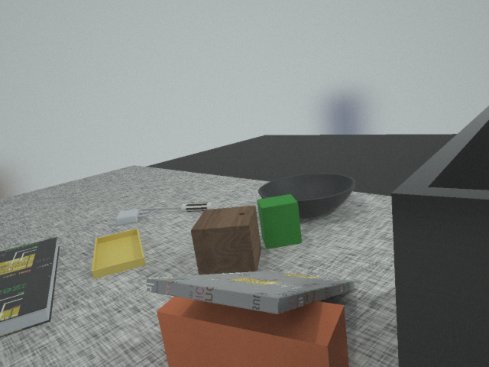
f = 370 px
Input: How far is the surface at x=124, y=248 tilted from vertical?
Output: 90°
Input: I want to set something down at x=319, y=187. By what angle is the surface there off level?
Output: 48°
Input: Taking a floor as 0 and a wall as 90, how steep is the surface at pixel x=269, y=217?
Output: 90°
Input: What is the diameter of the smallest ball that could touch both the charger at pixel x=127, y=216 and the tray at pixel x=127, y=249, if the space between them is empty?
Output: 2.3 inches
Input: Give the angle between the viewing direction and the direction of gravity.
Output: 76°
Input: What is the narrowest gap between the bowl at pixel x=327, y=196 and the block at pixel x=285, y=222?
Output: 0.6 inches
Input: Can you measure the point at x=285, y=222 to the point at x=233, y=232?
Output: 3.3 inches
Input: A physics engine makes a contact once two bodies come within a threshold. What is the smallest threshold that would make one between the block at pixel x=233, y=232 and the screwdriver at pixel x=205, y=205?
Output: 6.3 inches
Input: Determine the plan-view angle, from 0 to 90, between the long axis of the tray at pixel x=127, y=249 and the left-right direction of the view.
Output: 71°
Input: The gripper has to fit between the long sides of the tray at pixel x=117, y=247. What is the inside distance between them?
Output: 2.1 inches
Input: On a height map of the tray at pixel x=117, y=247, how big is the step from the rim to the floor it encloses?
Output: 0.3 inches
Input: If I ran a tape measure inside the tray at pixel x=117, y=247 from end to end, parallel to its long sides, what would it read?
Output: 4.3 inches
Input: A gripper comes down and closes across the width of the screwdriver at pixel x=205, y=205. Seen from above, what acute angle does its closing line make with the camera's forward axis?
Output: 15°
